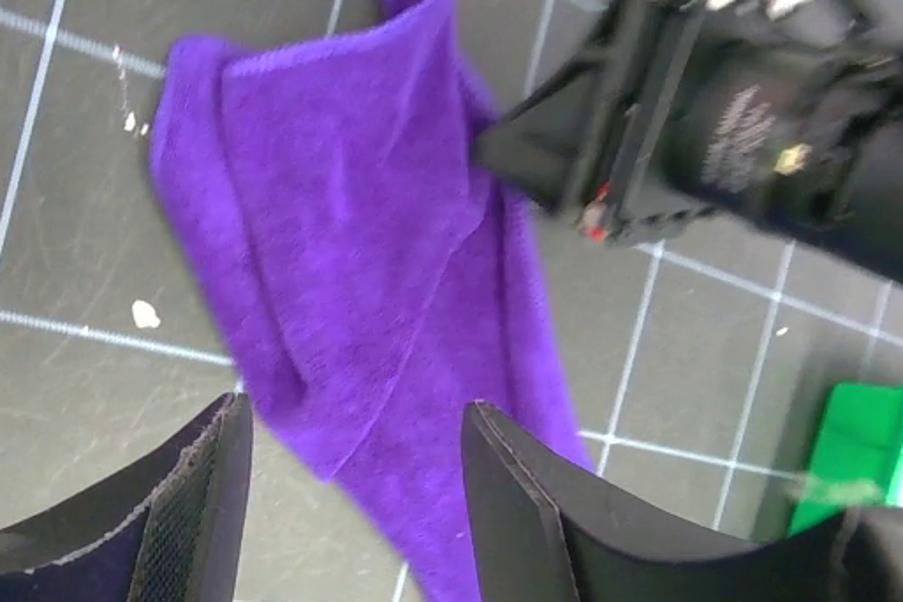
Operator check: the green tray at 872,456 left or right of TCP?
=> Right.
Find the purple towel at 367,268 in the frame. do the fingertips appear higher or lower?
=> Lower.
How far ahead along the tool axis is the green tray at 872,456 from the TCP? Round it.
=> 12 centimetres.
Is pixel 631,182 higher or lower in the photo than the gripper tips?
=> Higher.
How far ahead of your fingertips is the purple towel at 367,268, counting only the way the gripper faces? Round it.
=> 13 centimetres.
